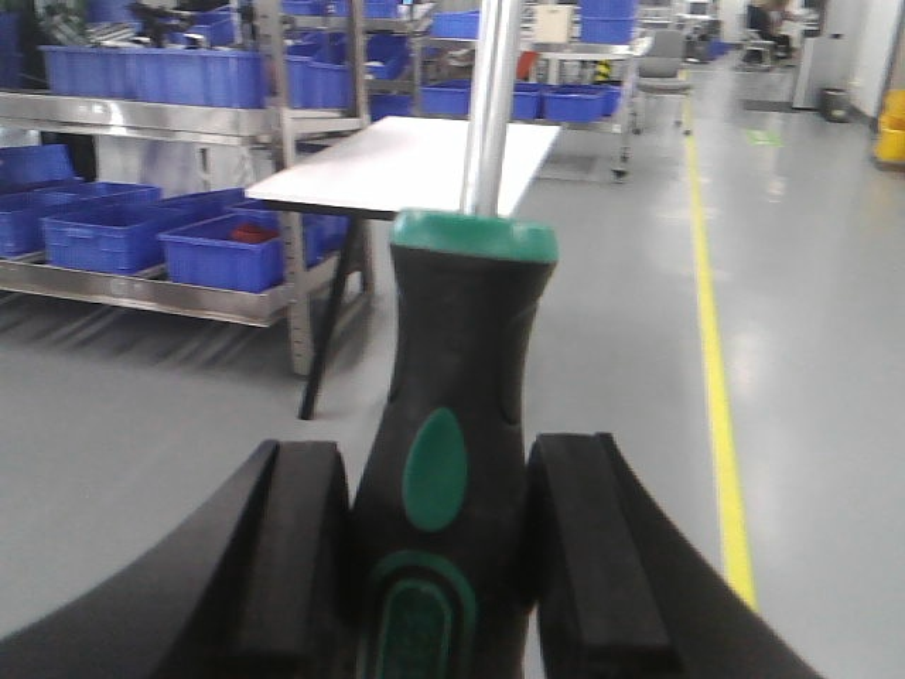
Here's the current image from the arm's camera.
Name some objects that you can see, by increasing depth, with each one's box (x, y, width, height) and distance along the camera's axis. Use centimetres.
blue plastic bin: [130, 48, 137, 61]; 178.2 cm
white table: [246, 117, 313, 302]; 196.6 cm
blue plastic bin: [158, 215, 126, 78]; 200.8 cm
blue plastic bin: [42, 205, 146, 69]; 209.0 cm
blue plastic bin: [40, 45, 99, 54]; 209.3 cm
blue plastic bin: [156, 188, 90, 34]; 251.2 cm
blue plastic bin: [0, 144, 75, 44]; 273.6 cm
blue plastic bin: [40, 181, 121, 24]; 290.6 cm

